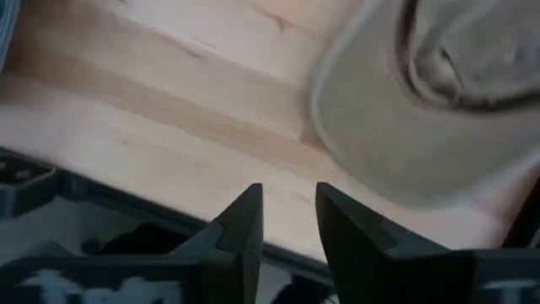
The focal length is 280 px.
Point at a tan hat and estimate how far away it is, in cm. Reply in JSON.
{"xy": [430, 153], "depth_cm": 24.0}
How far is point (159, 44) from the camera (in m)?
0.23
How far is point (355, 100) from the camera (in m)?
0.23
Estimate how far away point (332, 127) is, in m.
0.24
